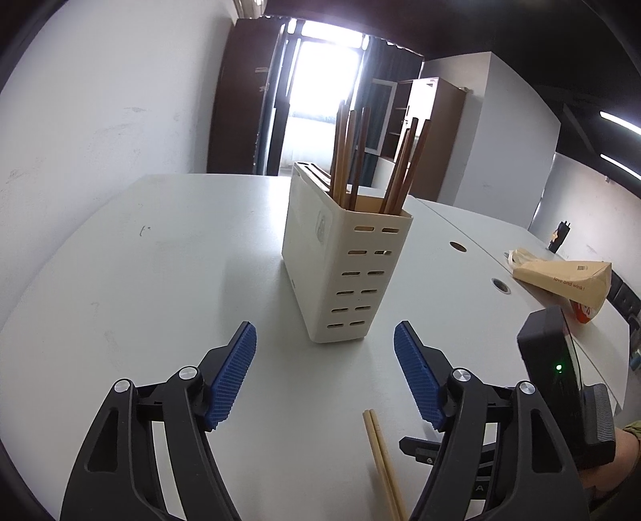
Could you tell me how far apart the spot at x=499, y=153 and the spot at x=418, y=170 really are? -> 2.9 ft
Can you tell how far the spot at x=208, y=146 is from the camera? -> 5.6 ft
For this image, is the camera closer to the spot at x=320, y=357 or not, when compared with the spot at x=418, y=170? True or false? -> true
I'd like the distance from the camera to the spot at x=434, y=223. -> 2.4 ft
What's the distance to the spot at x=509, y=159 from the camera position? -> 5.8 ft
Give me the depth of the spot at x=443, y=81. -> 5.1 ft
